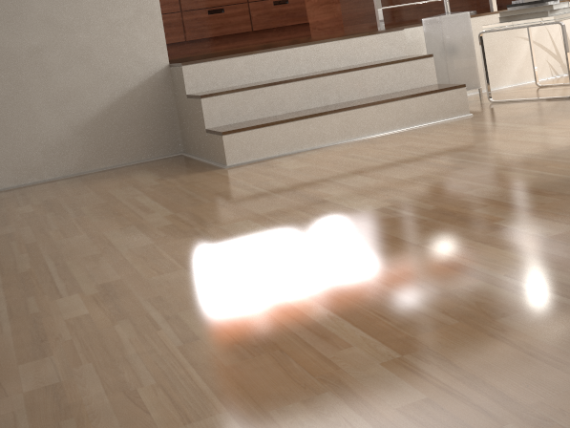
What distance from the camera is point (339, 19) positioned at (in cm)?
582

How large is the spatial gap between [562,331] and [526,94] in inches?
128

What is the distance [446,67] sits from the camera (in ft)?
14.2

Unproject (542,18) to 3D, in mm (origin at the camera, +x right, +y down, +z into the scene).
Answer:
(1242, -924, 3903)

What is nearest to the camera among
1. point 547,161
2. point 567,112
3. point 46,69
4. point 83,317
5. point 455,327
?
point 455,327

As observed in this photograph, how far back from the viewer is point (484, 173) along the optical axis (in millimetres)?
2572

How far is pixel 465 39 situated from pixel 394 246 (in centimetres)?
267

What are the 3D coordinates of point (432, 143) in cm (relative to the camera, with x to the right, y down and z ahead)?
(58, -27, 328)

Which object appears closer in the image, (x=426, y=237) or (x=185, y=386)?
(x=185, y=386)

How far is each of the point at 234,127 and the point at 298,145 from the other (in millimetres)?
285

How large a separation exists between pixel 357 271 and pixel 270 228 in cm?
55

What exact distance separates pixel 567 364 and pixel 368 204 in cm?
121

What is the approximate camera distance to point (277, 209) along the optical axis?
8.36 ft

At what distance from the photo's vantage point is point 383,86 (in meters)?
3.99

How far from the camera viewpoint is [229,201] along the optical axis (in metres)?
2.80

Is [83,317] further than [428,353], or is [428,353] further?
[83,317]

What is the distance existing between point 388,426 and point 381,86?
2989 millimetres

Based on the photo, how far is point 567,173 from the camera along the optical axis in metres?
2.39

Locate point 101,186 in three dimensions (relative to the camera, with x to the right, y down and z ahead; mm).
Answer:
(-765, -116, 3556)

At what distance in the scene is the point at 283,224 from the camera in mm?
2340

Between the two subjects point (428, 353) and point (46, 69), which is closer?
point (428, 353)

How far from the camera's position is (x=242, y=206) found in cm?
267

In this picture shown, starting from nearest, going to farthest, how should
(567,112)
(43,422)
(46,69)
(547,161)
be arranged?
(43,422)
(547,161)
(567,112)
(46,69)
